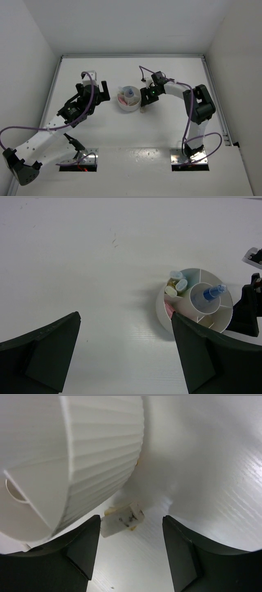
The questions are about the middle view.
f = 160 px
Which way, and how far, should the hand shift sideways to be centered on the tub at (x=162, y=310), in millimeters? right 70
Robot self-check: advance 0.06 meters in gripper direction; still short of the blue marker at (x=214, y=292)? yep
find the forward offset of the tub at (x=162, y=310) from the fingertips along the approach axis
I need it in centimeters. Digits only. 11.3
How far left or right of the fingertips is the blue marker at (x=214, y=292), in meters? right 0.154
